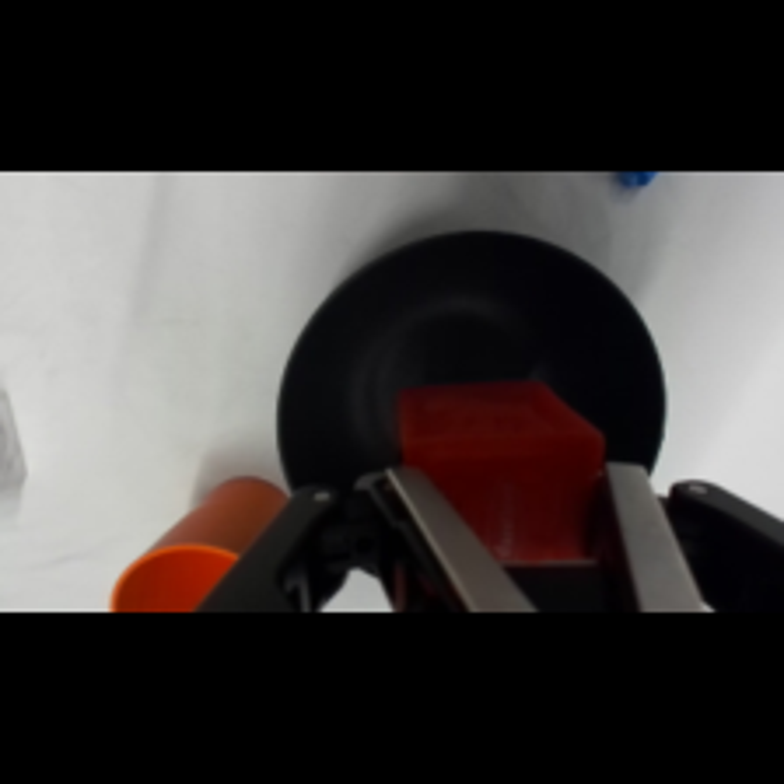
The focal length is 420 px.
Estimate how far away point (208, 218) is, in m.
0.22
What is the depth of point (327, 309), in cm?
17.9
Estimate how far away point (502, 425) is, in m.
0.13
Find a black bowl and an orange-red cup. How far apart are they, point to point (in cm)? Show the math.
Black bowl: at (453, 309), depth ≈ 23.2 cm
Orange-red cup: at (190, 547), depth ≈ 18.5 cm
Gap in the image plane ≈ 16.6 cm
Depth gap = 23.2 - 18.5 = 4.7 cm
Distance = √(gap in the image plane² + depth gap²) = √(16.6² + 4.7²) = 17.3 cm
